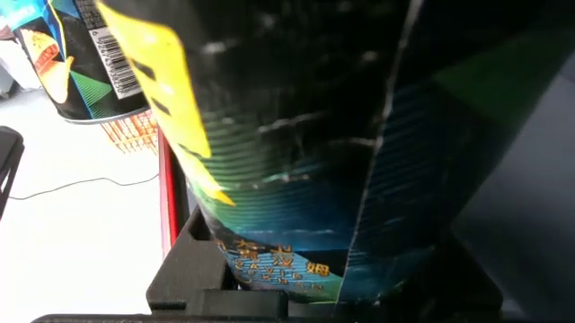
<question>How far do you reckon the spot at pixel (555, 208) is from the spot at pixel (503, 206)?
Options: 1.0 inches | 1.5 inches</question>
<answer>1.0 inches</answer>
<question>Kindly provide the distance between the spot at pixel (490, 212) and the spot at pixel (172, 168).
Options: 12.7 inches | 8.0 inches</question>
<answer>8.0 inches</answer>
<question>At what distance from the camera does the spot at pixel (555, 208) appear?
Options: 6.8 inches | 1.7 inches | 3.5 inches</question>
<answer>6.8 inches</answer>
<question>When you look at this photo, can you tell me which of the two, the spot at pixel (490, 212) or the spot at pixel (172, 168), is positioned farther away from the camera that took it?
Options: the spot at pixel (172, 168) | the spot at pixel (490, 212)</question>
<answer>the spot at pixel (172, 168)</answer>
